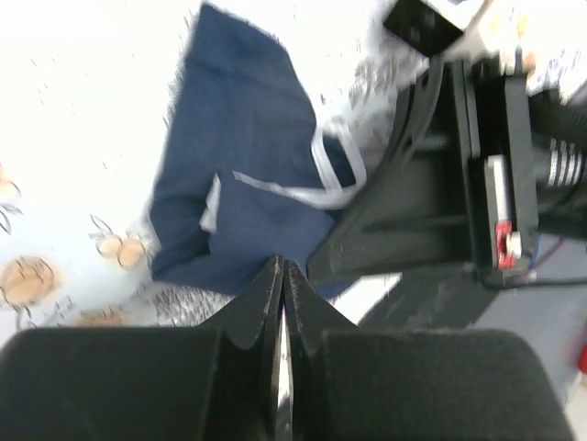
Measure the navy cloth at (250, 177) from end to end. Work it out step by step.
Real span: about 12.5 cm
Opposite edges: (223, 292), (282, 47)
Span in the image = sqrt((282 - 223)^2 + (292 - 47)^2) = 252 px
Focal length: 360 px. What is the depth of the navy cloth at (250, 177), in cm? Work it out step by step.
Depth = focal length * real span / span in the image = 360 * 12.5 / 252 = 17.9 cm
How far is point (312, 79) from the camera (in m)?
0.195
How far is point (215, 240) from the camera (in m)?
0.159
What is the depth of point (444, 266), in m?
0.175
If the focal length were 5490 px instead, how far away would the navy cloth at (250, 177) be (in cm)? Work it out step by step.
Depth = focal length * real span / span in the image = 5490 * 12.5 / 252 = 272.3 cm
